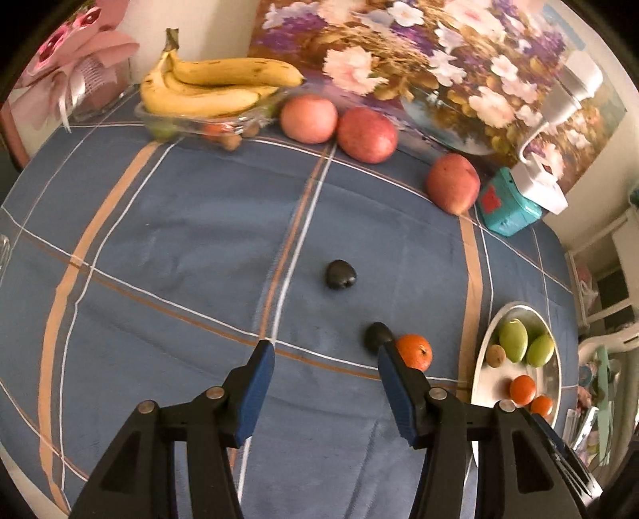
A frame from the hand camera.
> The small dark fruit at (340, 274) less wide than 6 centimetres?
yes
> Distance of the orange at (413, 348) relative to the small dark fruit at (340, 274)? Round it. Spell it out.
nine centimetres
